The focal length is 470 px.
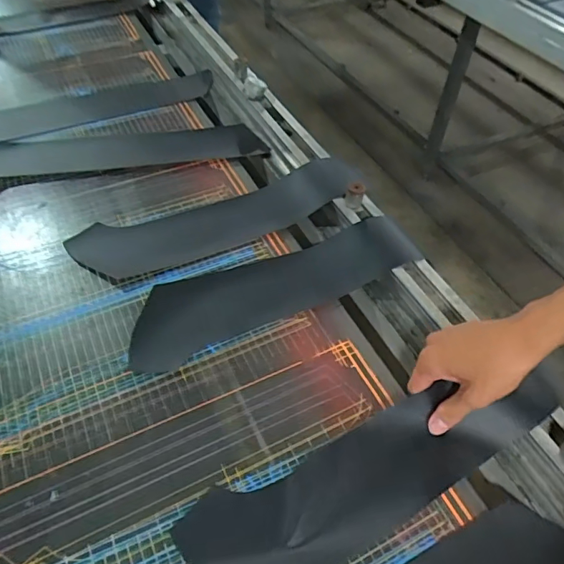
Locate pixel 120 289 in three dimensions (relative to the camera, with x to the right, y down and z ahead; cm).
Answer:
(-20.2, 0.9, 59.0)

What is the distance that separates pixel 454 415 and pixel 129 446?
0.32 m

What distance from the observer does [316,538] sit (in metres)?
0.41

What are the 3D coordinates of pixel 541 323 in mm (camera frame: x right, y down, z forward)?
(216, 35, 394)

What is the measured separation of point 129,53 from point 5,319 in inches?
25.83

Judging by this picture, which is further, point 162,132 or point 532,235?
point 532,235

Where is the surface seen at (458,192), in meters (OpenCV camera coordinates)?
(0.751, -0.382, 2.010)

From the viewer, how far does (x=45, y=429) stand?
481 mm

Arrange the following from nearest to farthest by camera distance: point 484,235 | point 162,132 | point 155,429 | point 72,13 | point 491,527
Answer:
point 491,527 < point 155,429 < point 162,132 < point 72,13 < point 484,235

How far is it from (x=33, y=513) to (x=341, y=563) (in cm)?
28.1

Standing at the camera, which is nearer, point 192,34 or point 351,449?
point 351,449

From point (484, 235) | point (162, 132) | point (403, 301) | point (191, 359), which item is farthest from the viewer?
point (484, 235)

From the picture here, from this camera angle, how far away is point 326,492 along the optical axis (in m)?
0.44

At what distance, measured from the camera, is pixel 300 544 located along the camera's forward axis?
40.9cm

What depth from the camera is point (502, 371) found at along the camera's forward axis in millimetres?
416

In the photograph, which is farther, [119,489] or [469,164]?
[469,164]

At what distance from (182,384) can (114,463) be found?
0.10m

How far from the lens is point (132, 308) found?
0.57 metres

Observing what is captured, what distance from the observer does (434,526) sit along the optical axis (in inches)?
16.92

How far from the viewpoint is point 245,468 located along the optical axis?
460 millimetres

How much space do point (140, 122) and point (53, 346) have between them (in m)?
0.45

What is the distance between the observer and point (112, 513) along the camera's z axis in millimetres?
433

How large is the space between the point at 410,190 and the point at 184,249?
5.160ft
